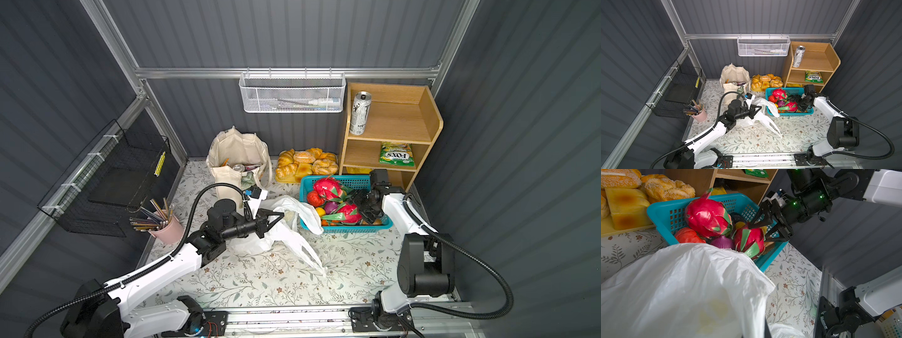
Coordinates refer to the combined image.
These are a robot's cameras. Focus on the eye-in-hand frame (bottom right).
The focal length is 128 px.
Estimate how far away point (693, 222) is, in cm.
29.5
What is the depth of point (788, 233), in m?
0.36
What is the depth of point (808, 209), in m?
0.31
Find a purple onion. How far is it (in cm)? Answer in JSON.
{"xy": [721, 243], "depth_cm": 34.0}
